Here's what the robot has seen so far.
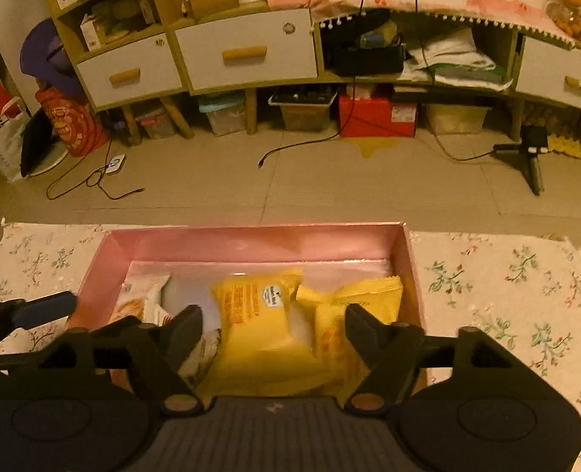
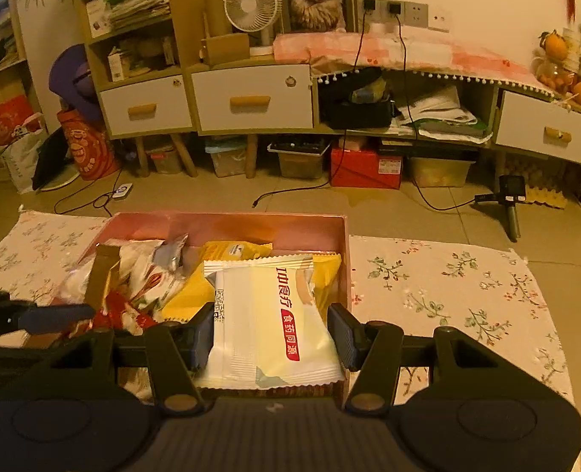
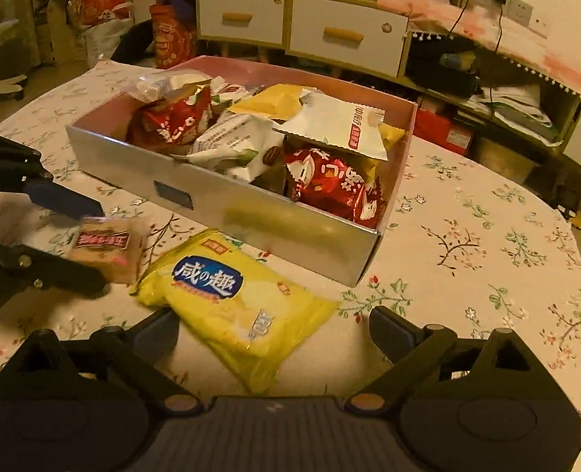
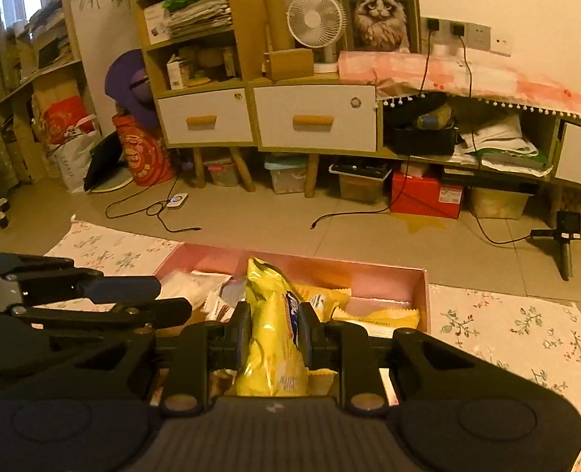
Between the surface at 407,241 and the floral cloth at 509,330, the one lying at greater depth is the surface at 407,241.
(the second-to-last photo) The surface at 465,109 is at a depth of 78.0 cm.
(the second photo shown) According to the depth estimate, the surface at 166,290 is 22.6 cm from the camera.
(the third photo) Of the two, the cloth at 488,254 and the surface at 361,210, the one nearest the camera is the surface at 361,210.
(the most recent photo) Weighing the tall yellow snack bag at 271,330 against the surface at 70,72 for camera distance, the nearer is the tall yellow snack bag at 271,330.
